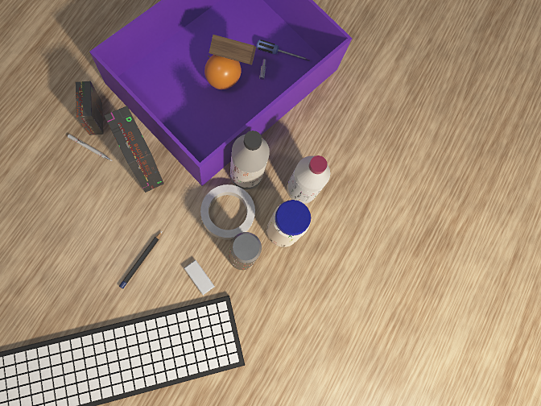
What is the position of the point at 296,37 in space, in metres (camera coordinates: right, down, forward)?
(0.058, -0.370, 1.024)

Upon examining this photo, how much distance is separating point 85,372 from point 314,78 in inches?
27.56

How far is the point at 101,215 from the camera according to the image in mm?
887

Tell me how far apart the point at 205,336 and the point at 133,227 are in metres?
0.251

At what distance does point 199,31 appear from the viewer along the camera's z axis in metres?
1.001

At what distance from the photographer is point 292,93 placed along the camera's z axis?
2.909 feet

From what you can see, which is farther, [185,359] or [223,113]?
[223,113]

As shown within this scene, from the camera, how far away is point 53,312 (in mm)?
836

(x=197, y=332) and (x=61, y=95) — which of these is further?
(x=61, y=95)

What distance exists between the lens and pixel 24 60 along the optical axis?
3.099 ft

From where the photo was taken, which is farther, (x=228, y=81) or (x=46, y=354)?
(x=228, y=81)

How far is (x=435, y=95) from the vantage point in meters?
1.031

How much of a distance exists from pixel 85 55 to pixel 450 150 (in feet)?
2.649

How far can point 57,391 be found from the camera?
0.791m

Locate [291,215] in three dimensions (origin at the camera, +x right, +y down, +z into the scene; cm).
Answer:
(3.5, 2.1, 78.7)

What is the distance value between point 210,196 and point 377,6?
1.984 feet

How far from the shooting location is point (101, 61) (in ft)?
2.736
